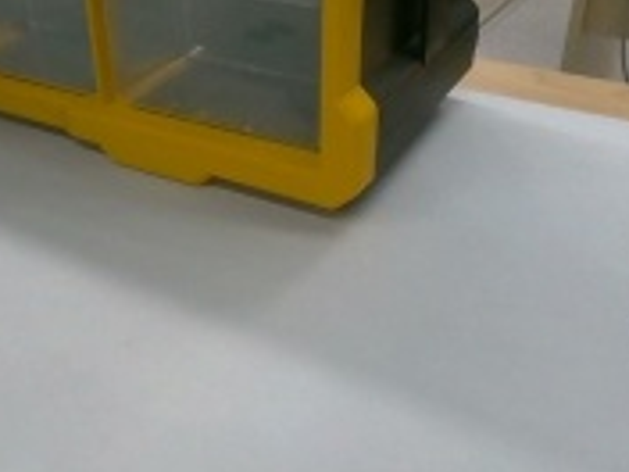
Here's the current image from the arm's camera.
What is the Euclidean distance between pixel column 352, row 305 and the organizer located at column 169, row 105? Measure in centimetres. Round it.
13

is pixel column 352, row 305 more distant from the lens than the organizer located at column 169, row 105
No

Estimate how far from the lens pixel column 612, row 209 is. Measure in centimetres. Round it.
33

Pixel column 5, row 26 is how far from the camera? Measure in centimetres. Round it.
38

Depth-wise, pixel column 548, row 159 or pixel column 148, row 434: which comes first?
pixel column 148, row 434

